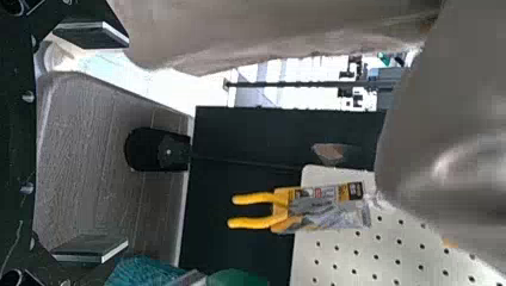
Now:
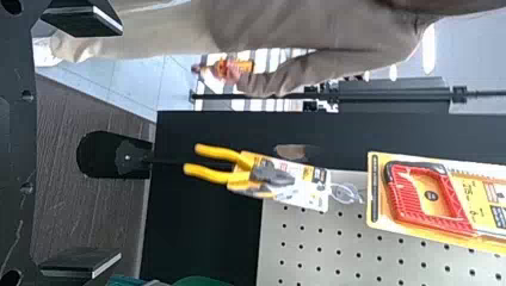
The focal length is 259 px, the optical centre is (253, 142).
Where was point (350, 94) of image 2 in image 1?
[389, 83]
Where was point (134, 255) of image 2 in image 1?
[174, 241]
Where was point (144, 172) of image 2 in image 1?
[183, 164]
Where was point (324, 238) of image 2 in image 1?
[361, 242]
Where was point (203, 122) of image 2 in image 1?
[239, 119]
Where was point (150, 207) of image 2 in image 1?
[189, 199]
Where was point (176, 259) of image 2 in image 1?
[212, 249]
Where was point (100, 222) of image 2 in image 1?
[145, 212]
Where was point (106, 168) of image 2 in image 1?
[150, 162]
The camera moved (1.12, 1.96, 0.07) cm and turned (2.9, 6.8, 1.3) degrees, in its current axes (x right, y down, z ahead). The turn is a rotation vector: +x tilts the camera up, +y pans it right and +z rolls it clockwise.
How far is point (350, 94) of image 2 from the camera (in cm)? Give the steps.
In image 1: (389, 83)
Lens distortion: small
With the camera's turn undone = (389, 83) rotated by (-2.9, -6.8, -1.3) degrees = (350, 97)
Shift in y = 97 − 94 = 3 px, too small to triangulate
Depth ≈ 182.8 cm
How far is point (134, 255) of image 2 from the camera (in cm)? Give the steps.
In image 1: (174, 241)
Lens distortion: small
With the camera's turn undone = (174, 241) rotated by (-2.9, -6.8, -1.3) degrees = (139, 264)
Shift in y = 264 − 255 = 9 px, too small to triangulate
Depth ≈ 51.4 cm
